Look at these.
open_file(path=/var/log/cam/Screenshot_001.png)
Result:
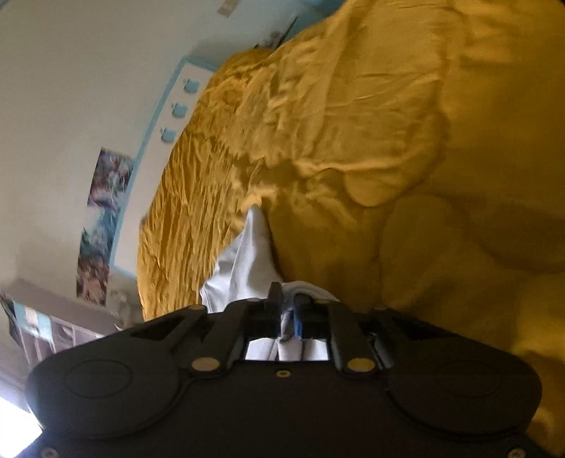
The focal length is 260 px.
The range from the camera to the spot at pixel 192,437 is 34 mm.
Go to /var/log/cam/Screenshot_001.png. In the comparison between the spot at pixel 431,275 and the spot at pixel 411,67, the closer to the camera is the spot at pixel 431,275.
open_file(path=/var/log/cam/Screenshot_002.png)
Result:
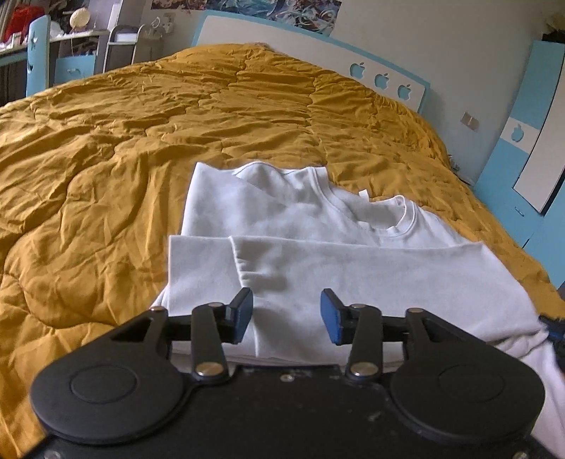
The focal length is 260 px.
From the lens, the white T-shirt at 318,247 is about 238 mm away.
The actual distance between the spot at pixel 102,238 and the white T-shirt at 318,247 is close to 198 mm.
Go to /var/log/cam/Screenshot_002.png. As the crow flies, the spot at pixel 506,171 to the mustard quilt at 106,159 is 2262 mm.
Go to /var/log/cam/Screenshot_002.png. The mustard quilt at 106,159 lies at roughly 272 mm from the camera.
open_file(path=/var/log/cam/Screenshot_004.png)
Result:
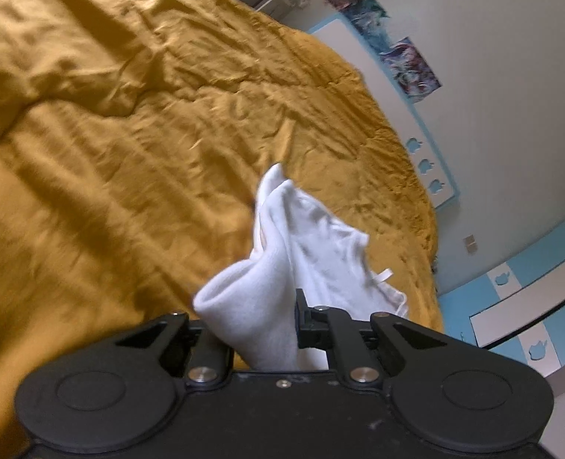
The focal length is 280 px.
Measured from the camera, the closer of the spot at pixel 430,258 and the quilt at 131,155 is the quilt at 131,155.
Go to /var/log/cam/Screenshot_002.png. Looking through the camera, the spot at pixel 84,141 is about 270 mm away.
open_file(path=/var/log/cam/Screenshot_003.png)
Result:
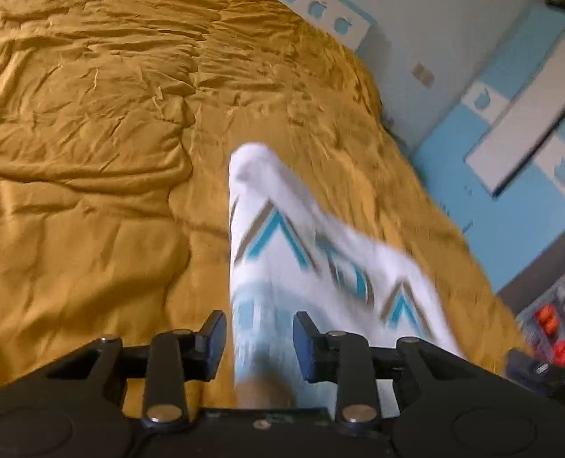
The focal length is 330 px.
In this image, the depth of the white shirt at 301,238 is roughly 283 mm.
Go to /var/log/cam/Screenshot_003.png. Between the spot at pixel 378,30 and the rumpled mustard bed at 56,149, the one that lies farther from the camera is the spot at pixel 378,30.
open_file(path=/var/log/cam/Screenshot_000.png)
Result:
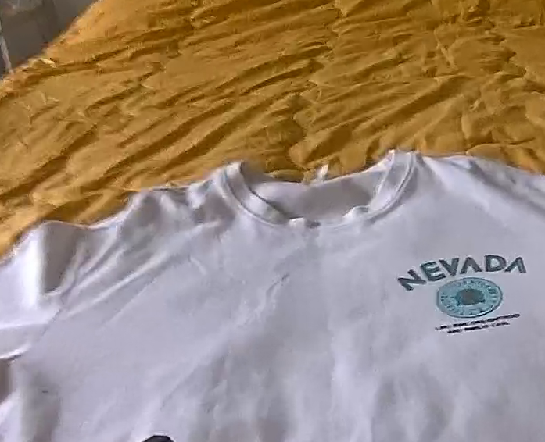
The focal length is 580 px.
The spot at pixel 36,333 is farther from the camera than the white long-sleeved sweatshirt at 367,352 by 76 mm.
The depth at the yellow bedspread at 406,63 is 988 mm.
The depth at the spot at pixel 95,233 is 543 mm.
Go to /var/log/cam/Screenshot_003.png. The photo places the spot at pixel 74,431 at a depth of 44 mm.
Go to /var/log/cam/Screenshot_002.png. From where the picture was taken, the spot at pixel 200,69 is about 935 mm away.
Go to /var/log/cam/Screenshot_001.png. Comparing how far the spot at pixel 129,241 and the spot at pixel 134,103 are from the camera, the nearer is the spot at pixel 134,103.
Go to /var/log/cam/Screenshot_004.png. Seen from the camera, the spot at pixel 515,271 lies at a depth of 1658 mm.
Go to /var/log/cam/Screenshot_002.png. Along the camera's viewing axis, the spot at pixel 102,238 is 193 mm out.
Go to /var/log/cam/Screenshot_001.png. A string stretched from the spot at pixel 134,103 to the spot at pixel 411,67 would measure 1725 mm.
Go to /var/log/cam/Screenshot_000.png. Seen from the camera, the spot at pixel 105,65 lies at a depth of 1270 mm.
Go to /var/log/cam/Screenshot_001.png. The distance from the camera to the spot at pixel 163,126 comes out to 1436 mm.
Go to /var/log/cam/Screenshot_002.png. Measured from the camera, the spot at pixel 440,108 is 1494 mm away.
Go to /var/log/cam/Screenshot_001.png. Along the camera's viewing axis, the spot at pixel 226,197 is 531 mm out.
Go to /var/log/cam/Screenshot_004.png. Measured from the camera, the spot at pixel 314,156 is 476 mm away.
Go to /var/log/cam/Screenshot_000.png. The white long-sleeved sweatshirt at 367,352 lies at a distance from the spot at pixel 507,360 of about 88 mm.
